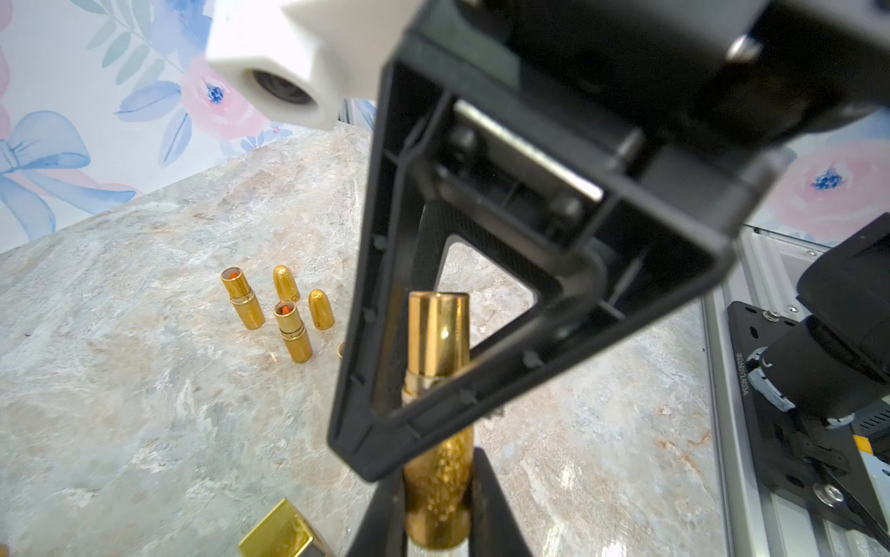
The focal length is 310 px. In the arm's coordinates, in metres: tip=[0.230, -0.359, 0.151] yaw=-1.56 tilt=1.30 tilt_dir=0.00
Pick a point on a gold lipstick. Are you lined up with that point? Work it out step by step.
Gold lipstick: at (242, 296)
Where the gripper would land if it went straight down: (439, 459)
Offset right in the picture ≈ -0.170 m
Offset up in the picture ≈ 0.159 m
Picture right, in the arm's axes = (cos(yaw), sin(yaw)) = (cos(-1.56), sin(-1.56)) = (0.011, -1.000)
Picture up, in the arm's axes = (-sin(yaw), cos(yaw)) = (1.000, 0.011)
Move = offset right * picture right + offset up * picture up = -0.170 * (0.011, -1.000) + 0.159 * (1.000, 0.011) = (0.157, 0.172) m
Target = tip + move = (0.230, -0.359) + (0.157, 0.172) = (0.387, -0.187) m
Distance to move = sqrt(0.157^2 + 0.172^2) = 0.233 m
Lined up (within 0.02 m)? 0.233 >= 0.02, so no
